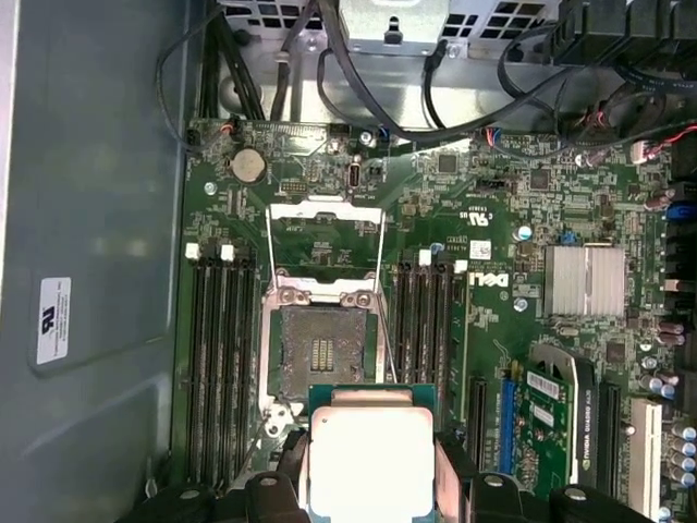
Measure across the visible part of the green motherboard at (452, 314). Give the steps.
Physical size ≈ 29.6 cm
Edges: (179, 302), (655, 323)
Size in pixels = √((655 - 179)² + (323 - 302)²) = 476 px
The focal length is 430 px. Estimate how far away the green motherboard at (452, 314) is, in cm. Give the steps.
Distance from the camera = focal length × physical size / size in pixels = 430 × 29.6 / 476 = 26.7 cm
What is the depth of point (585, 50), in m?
0.210
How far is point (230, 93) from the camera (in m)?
0.284
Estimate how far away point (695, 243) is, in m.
0.253
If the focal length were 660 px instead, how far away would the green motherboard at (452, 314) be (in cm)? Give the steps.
Distance from the camera = focal length × physical size / size in pixels = 660 × 29.6 / 476 = 41.0 cm
